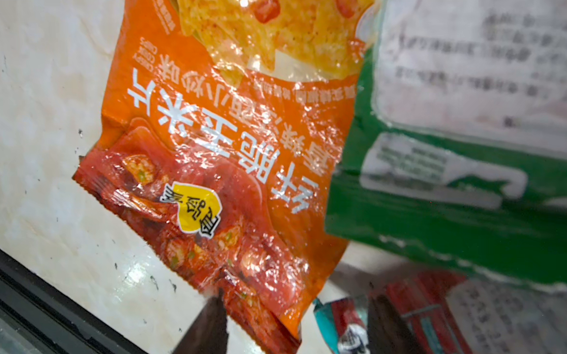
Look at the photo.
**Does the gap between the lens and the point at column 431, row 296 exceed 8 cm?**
yes

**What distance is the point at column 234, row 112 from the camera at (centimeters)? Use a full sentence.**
The depth of the point at column 234, row 112 is 11.6 cm.

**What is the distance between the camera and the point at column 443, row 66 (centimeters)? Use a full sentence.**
The z-distance from the camera to the point at column 443, row 66 is 5.8 cm.

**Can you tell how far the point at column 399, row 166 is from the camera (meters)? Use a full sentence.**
The point at column 399, row 166 appears at a camera distance of 0.066 m.

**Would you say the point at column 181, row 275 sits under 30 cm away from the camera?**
yes

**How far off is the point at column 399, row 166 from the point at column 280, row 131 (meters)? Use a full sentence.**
The estimated distance from the point at column 399, row 166 to the point at column 280, row 131 is 0.053 m.

